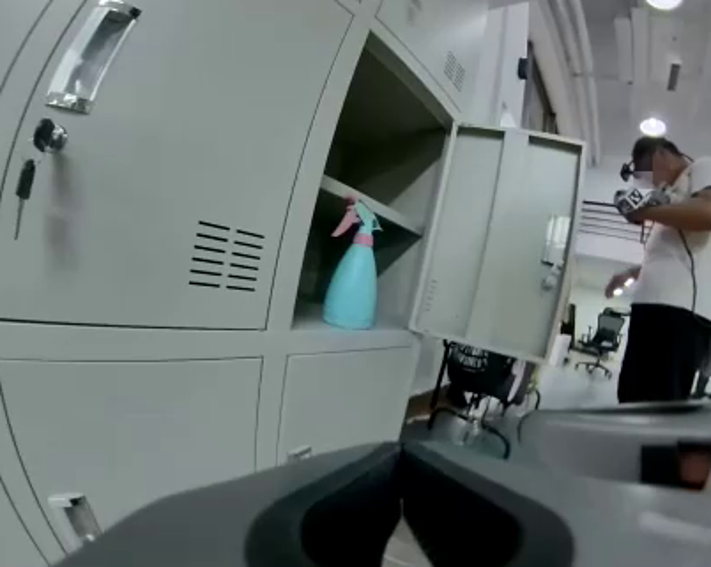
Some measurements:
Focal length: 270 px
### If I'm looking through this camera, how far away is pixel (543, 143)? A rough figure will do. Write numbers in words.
three hundred ninety-four millimetres

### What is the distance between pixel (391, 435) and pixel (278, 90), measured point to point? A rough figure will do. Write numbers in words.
five hundred eighty-two millimetres

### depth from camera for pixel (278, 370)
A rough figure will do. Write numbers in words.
three hundred four millimetres

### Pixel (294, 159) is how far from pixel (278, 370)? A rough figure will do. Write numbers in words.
two hundred thirty-eight millimetres

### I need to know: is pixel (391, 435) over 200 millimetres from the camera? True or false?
true

